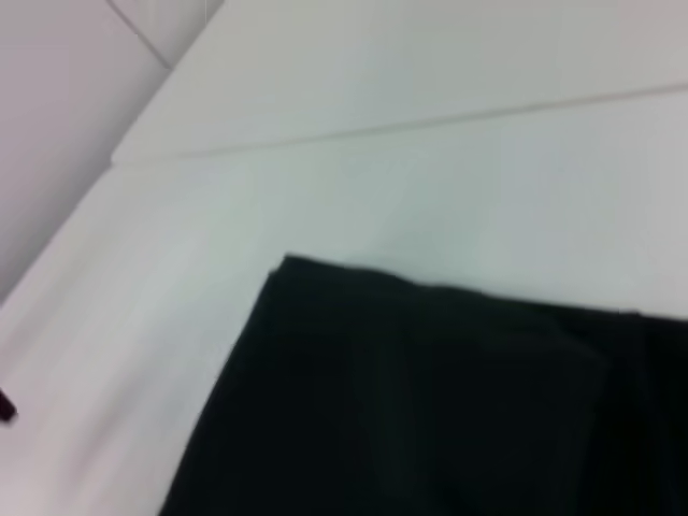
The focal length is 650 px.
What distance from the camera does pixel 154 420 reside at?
453 millimetres

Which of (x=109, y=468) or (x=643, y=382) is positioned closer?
(x=643, y=382)

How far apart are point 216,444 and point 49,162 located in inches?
23.74

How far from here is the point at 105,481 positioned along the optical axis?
1.456 ft

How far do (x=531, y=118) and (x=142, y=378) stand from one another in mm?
334

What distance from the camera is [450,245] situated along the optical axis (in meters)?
0.39

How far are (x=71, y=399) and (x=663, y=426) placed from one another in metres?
0.45

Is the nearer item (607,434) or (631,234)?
(607,434)

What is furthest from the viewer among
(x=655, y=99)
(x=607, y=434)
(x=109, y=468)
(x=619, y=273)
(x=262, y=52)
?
(x=262, y=52)

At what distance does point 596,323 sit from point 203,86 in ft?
2.06

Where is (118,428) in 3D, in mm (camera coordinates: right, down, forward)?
(-166, 121, 472)

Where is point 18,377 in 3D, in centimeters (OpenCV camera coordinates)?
(-30.8, 10.9, 61.2)

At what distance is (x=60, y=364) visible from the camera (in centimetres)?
58.0

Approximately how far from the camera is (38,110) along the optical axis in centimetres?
81.7

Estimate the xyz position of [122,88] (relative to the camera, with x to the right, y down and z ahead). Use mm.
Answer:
(-308, -232, 887)

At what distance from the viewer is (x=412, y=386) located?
1.070ft

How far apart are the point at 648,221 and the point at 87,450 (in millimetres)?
402

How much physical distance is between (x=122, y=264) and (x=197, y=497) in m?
0.33

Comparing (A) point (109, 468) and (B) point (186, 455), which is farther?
(A) point (109, 468)

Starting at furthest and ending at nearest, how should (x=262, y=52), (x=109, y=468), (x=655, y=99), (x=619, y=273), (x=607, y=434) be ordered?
(x=262, y=52) > (x=109, y=468) > (x=655, y=99) > (x=619, y=273) > (x=607, y=434)

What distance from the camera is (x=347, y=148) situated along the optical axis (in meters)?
0.53

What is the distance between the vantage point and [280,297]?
0.42m

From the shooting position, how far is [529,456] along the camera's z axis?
0.908ft
